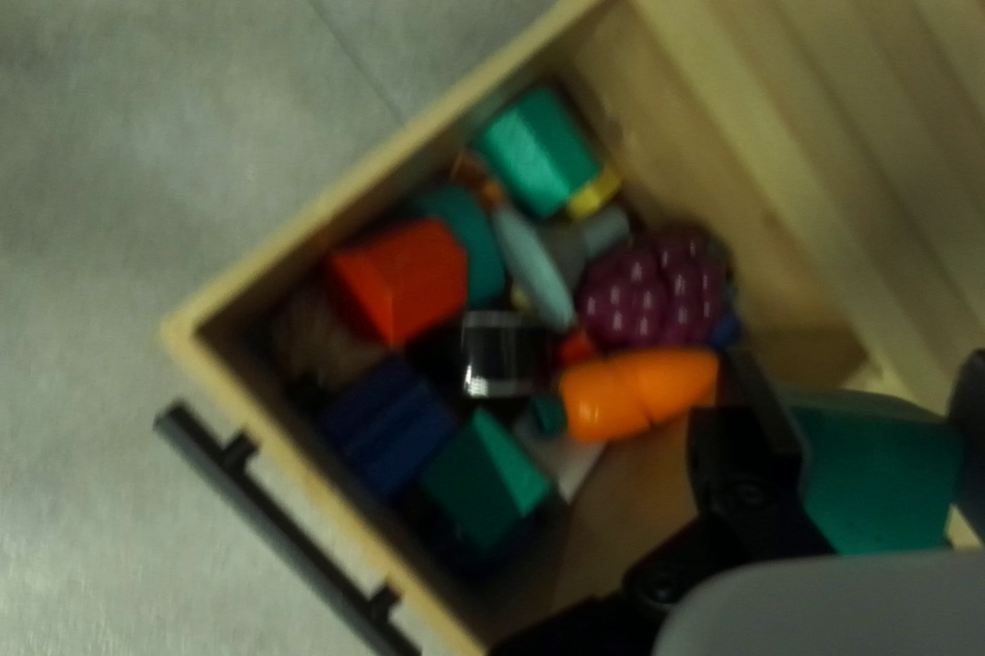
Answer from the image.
Estimate the red block at x=400, y=281's real width, not how big it looks in the image. Use centimetres.

5.3 centimeters

Which has the larger distance to the camera, the green block at x=877, y=476 or the blue block at x=388, y=428?

the blue block

Any idea how wide the green wedge at x=485, y=481 is? Use centimetres.

4.2 centimeters

For this image, determine the depth of the black handle at x=285, y=538. Use centimetres.

27.3 centimeters

Estimate the distance that separates the black handle at x=285, y=538 and the orange carrot at x=643, y=391. Use centimetres.

15.0 centimeters

